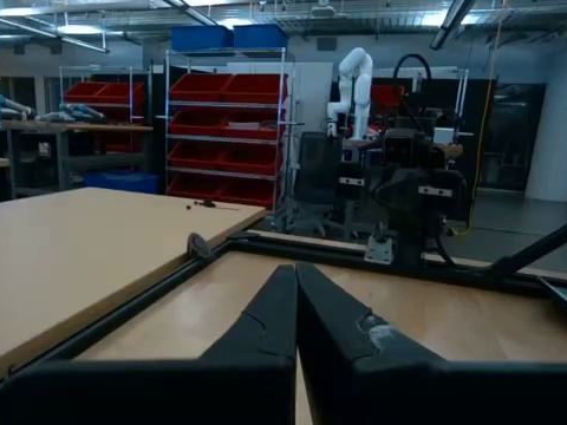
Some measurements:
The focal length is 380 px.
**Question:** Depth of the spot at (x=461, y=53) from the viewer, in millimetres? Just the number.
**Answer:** 5437

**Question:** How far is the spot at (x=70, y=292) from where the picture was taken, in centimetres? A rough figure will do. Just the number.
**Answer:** 54

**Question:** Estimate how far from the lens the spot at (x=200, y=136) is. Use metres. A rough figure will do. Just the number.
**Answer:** 3.75

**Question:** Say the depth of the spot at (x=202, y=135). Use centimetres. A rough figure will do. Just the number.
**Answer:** 375

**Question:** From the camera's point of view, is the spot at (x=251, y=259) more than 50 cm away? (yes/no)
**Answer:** yes

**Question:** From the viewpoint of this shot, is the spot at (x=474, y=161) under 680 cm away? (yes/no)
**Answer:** yes

